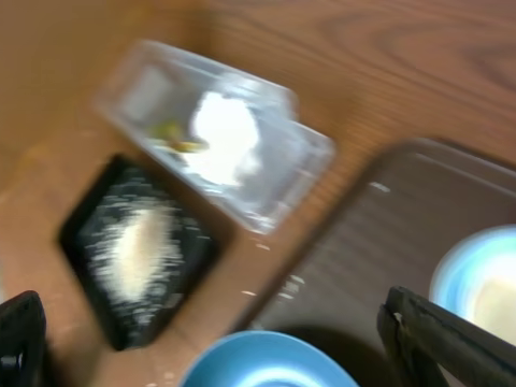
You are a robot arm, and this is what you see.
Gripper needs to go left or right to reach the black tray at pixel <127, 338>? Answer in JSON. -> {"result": "left"}
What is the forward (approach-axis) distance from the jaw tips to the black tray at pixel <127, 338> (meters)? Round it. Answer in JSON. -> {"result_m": 0.26}
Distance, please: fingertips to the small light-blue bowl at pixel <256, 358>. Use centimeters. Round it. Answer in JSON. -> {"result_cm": 27}
